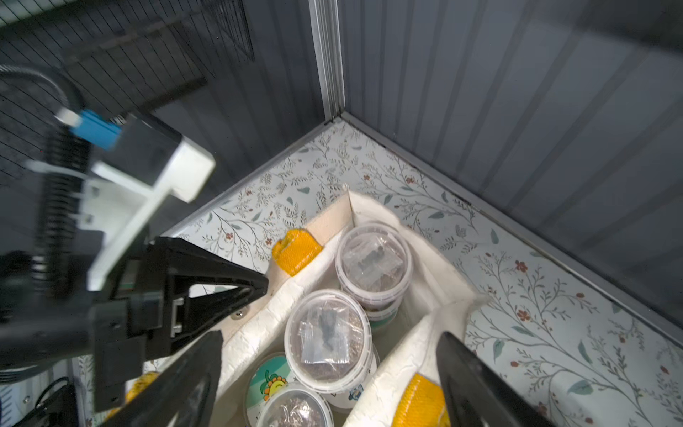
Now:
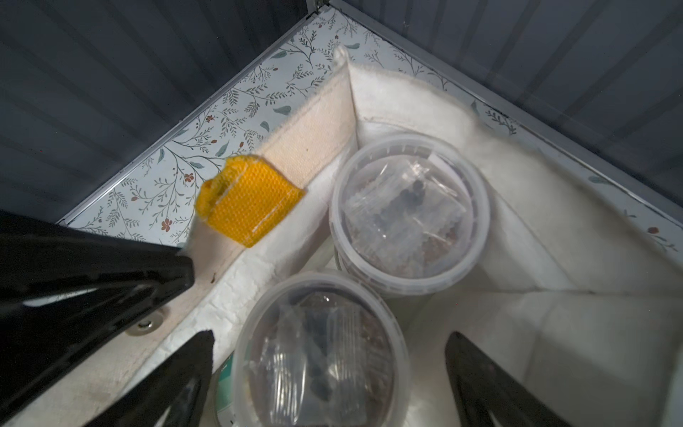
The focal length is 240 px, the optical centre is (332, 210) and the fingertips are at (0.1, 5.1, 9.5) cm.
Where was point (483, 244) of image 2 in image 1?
[408, 277]
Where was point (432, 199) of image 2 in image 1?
[387, 256]
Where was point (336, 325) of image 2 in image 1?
[336, 316]
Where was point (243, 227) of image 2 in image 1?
[291, 265]
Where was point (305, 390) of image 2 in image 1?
[320, 346]
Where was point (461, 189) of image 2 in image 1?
[402, 251]
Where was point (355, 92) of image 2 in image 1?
[351, 201]
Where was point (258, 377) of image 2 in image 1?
[297, 341]
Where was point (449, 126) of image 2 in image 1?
[393, 221]
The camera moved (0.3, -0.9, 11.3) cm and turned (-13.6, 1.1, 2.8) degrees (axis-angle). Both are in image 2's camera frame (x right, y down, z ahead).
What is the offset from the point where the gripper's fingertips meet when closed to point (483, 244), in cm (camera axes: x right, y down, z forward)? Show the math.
Match in image 1: (408, 277)
Lens distortion: small
Corrected for the turn = (408, 277) rotated by (13.6, -1.1, -2.8) degrees = (402, 215)
Parallax in x = 402 − 483 = -81 px
Pixels from centre = 402 − 332 = 70 px
Depth = (focal length × move right − pixels from centre × move ahead) / parallax = (240 × 0.3 − 70 × 11.3) / (-81) = (72 − 791) / (-81) = -719 / (-81) = 8.9 cm
Right of the camera = (x − centre x) × depth / focal length = (483 − 332) × 8.9 / 240 = 5.6 cm
Down from the camera = (y − centre y) × depth / focal length = (244 − 210) × 8.9 / 240 = 1.3 cm
From the fingertips = (right, down, depth) − fingertips = (5.6, 1.3, 8.9) − (0.1, 5.1, 9.5) = (5.5, -3.8, -0.6) cm
Between the fingers? no
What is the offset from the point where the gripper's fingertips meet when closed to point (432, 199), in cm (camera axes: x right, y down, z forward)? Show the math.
Match in image 1: (387, 256)
Lens distortion: small
Corrected for the turn = (387, 256) rotated by (13.6, -1.1, -2.8) degrees = (382, 196)
Parallax in x = 382 − 432 = -50 px
Pixels from centre = 382 − 332 = 50 px
Depth = (focal length × move right − pixels from centre × move ahead) / parallax = (240 × 0.3 − 50 × 11.3) / (-50) = (72 − 565) / (-50) = -493 / (-50) = 9.9 cm
Right of the camera = (x − centre x) × depth / focal length = (432 − 332) × 9.9 / 240 = 4.1 cm
Down from the camera = (y − centre y) × depth / focal length = (199 − 210) × 9.9 / 240 = -0.5 cm
From the fingertips = (right, down, depth) − fingertips = (4.1, -0.5, 9.9) − (0.1, 5.1, 9.5) = (4.0, -5.6, 0.4) cm
Between the fingers? no
